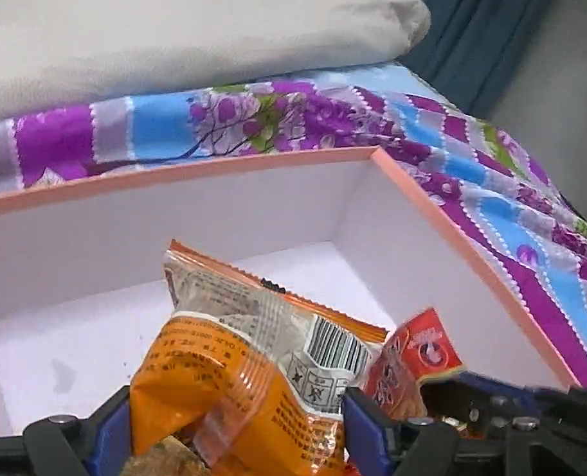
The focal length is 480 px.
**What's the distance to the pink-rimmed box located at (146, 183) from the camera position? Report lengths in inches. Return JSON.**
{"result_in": 11.8}

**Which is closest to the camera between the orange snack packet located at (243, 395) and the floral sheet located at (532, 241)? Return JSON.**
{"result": "orange snack packet"}

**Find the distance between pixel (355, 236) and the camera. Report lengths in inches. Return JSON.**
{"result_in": 17.8}

